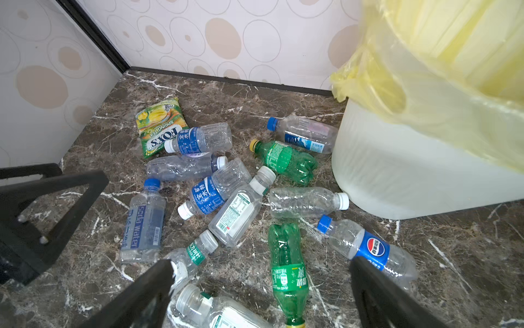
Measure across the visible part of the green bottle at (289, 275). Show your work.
Actual span ≈ 5.8 cm
Edge pixels: (271, 277), (306, 274)
Span in the image = √((306 - 271)² + (277 - 274)²) = 35 px
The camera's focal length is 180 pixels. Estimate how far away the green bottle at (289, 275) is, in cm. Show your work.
Distance = focal length × actual span / span in the image = 180 × 5.8 / 35 = 29.8 cm
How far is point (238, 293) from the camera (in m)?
0.35
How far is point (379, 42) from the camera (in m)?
0.17
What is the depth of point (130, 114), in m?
0.57
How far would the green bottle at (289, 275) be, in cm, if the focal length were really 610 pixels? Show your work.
Distance = focal length × actual span / span in the image = 610 × 5.8 / 35 = 101.1 cm
